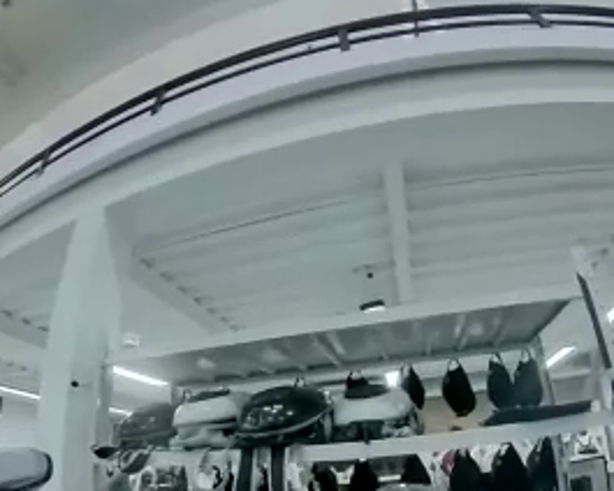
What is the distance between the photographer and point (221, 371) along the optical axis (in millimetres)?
1607

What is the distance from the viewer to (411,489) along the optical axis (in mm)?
931

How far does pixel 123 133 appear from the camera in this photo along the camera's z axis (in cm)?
190.0

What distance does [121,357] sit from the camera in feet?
4.477

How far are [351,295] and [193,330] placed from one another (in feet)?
5.598

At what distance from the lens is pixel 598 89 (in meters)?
1.286

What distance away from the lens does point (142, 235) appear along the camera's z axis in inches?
94.10

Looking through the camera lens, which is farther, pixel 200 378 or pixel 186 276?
pixel 186 276

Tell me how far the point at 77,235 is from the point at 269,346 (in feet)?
4.044

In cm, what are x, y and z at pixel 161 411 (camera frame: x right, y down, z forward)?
(-64.5, 67.3, 133.6)

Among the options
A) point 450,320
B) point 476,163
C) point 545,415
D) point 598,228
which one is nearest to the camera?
point 545,415

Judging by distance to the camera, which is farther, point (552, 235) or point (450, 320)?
point (552, 235)

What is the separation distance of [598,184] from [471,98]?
136.8 cm

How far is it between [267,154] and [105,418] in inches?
53.18

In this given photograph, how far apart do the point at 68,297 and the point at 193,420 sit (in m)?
0.905

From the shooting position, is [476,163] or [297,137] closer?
[297,137]

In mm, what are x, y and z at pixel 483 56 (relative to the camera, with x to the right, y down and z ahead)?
(741, -876, 1451)

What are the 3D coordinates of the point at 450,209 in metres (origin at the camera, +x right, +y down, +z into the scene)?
(0.944, -0.270, 2.289)

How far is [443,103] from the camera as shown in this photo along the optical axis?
1425 mm

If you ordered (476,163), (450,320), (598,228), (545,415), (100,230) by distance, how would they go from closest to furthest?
(545,415) → (450,320) → (100,230) → (476,163) → (598,228)

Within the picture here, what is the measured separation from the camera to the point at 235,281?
3001mm

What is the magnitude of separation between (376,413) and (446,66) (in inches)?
58.76

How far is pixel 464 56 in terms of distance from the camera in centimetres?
146.6
